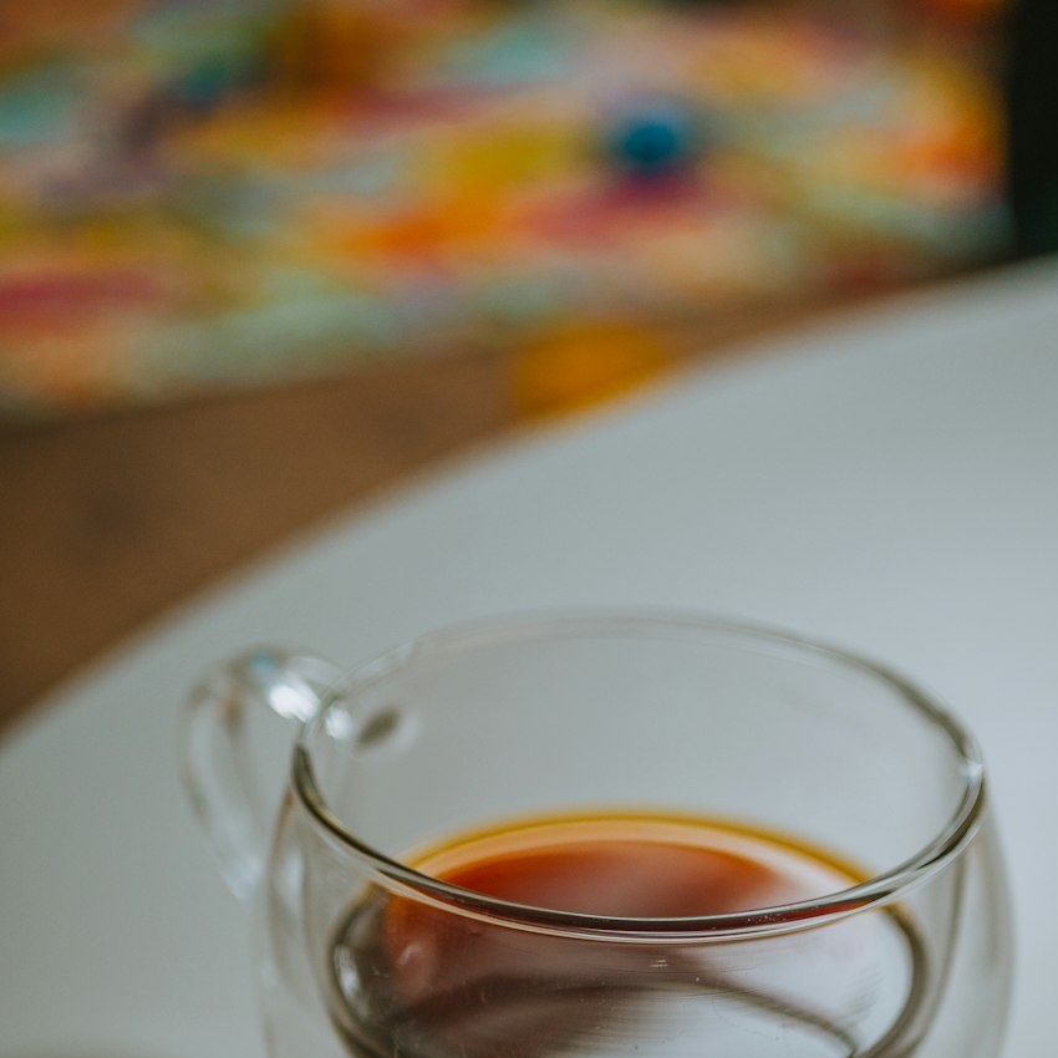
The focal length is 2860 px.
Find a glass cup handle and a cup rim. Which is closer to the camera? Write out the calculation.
Glass cup handle: at (235, 751), depth ≈ 36.8 cm
Cup rim: at (645, 926), depth ≈ 29.6 cm
Compare the depths: 29.6 < 36.8
Answer: cup rim
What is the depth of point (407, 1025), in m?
0.32
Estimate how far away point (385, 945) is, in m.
0.32
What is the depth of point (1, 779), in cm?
41.9
